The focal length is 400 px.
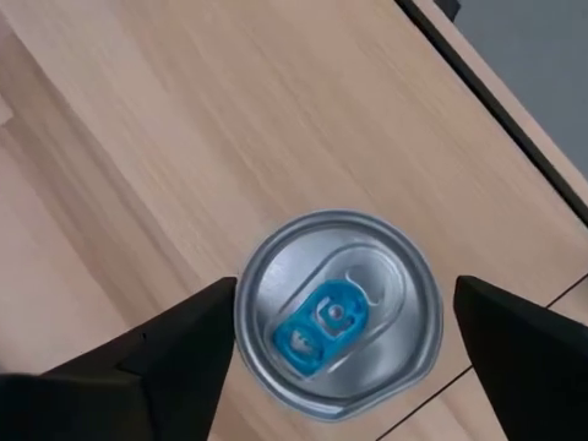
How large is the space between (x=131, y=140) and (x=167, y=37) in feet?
0.225

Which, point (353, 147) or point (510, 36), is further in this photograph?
point (510, 36)

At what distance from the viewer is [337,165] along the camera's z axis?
0.787 ft

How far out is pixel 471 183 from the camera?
23.3 centimetres

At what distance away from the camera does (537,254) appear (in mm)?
228

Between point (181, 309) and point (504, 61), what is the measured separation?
1.184 metres

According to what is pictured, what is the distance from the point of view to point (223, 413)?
28.4 centimetres

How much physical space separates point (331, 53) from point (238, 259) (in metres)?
0.138

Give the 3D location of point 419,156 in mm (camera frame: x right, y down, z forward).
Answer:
(76, -39, 236)

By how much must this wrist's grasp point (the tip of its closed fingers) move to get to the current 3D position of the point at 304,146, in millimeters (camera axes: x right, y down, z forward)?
(-9, -64, 133)

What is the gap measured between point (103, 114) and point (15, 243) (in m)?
0.128

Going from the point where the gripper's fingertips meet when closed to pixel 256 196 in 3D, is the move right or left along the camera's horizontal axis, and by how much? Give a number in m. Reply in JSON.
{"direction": "left", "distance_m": 0.038}

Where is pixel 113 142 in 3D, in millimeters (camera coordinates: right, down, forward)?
(-111, -48, 250)

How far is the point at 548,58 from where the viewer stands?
1010 mm

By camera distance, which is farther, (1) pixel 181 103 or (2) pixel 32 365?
(2) pixel 32 365

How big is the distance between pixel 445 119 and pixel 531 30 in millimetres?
1052

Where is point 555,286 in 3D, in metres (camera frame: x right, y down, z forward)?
(0.156, 0.039, 0.226)

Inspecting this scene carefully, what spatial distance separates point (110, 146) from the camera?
0.250m

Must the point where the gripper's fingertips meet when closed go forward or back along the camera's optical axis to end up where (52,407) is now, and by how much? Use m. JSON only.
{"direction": "back", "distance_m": 0.066}

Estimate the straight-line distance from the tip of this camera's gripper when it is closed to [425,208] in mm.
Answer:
144

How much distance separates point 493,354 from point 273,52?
0.217 metres

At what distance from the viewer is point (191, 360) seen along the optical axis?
7.6cm

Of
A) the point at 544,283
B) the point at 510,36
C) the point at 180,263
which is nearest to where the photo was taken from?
the point at 544,283

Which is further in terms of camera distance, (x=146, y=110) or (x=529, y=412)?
(x=146, y=110)

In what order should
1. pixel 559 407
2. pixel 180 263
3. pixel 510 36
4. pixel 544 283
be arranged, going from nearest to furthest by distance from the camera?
1. pixel 559 407
2. pixel 544 283
3. pixel 180 263
4. pixel 510 36

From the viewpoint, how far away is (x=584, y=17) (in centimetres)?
101.2

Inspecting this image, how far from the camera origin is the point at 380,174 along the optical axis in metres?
0.238
